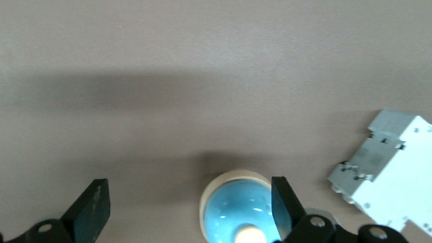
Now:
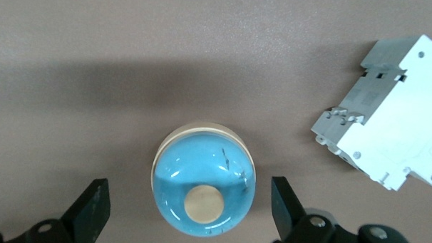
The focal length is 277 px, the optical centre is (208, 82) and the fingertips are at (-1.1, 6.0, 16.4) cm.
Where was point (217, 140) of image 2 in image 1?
[255, 187]
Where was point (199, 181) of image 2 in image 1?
[245, 222]
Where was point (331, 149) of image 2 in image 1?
[345, 199]
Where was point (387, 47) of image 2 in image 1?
[390, 118]
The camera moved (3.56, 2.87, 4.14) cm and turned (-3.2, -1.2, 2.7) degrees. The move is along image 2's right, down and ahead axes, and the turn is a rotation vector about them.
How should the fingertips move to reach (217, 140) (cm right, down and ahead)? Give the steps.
In image 1: (255, 187)
Lens distortion: small
Without the rotation = (255, 187) rotated by (3.2, 1.2, -2.7) degrees = (265, 168)
Disparity in x = 265 − 217 = 48 px
Pixels from centre = 265 − 208 = 57 px
Depth = (focal length × move right − pixels from centre × move ahead) ÷ disparity = (277 × 3.56 − 57 × 4.14) ÷ 48 = (986.12 − 235.98) ÷ 48 = 750.14 ÷ 48 = 15.6 cm
Right of the camera = (x − centre x) × depth ÷ focal length = (217 − 208) × 15.6 ÷ 277 = 0.5 cm
Down from the camera = (y − centre y) × depth ÷ focal length = (140 − 82) × 15.6 ÷ 277 = 3.3 cm
From the fingertips = (right, down, depth) − fingertips = (0.5, 3.3, 15.6) − (-1.1, 6.0, 16.4) = (1.6, -2.7, -0.8) cm
Between the fingers? no
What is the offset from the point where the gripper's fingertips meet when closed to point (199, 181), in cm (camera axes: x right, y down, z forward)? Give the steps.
In image 1: (245, 222)
Lens distortion: small
Without the rotation = (245, 222) rotated by (3.2, 1.2, -2.7) degrees = (256, 202)
Disparity in x = 256 − 199 = 57 px
Pixels from centre = 256 − 208 = 48 px
Depth = (focal length × move right − pixels from centre × move ahead) ÷ disparity = (277 × 3.56 − 48 × 4.14) ÷ 57 = (986.12 − 198.72) ÷ 57 = 787.4 ÷ 57 = 13.8 cm
Right of the camera = (x − centre x) × depth ÷ focal length = (199 − 208) × 13.8 ÷ 277 = -0.4 cm
Down from the camera = (y − centre y) × depth ÷ focal length = (181 − 82) × 13.8 ÷ 277 = 4.9 cm
From the fingertips = (right, down, depth) − fingertips = (-0.4, 4.9, 13.8) − (-1.1, 6.0, 16.4) = (0.7, -1.1, -2.6) cm
Between the fingers? maybe
